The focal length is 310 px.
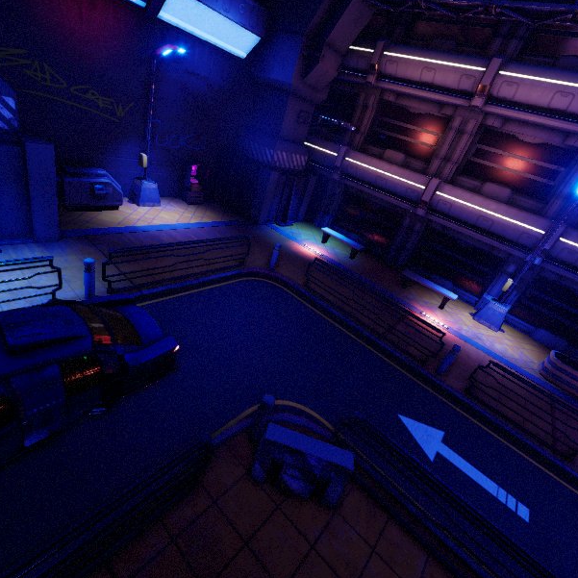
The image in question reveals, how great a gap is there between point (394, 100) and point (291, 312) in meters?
12.5

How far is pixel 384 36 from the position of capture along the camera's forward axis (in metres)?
14.7

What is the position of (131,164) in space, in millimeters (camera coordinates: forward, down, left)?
(13484, -5500, 7005)

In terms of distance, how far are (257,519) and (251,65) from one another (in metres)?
18.2

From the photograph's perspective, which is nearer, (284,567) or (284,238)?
(284,567)

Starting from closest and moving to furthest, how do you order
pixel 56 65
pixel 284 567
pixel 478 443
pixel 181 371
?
pixel 284 567, pixel 181 371, pixel 478 443, pixel 56 65

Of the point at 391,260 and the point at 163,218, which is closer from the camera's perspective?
the point at 163,218

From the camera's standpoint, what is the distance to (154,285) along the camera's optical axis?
29.0 ft

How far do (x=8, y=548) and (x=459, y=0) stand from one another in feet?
56.0

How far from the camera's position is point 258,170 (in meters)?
15.4

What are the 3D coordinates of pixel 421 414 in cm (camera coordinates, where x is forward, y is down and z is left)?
(788, 319, -336)

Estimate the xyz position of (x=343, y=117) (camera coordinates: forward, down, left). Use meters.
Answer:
(17.37, -9.63, -3.06)

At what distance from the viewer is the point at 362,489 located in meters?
5.51

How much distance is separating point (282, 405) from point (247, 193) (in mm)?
12258

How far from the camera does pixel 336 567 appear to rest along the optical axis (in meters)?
4.39

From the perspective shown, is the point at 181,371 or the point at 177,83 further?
the point at 177,83

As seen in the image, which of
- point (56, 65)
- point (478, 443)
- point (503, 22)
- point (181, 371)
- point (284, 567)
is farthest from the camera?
point (503, 22)

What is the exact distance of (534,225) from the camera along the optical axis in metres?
12.3

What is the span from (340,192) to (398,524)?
15.9 meters

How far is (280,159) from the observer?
51.5ft

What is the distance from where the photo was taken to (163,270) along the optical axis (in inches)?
380

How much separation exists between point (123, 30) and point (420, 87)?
40.4 feet

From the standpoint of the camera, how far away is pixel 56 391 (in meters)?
4.09
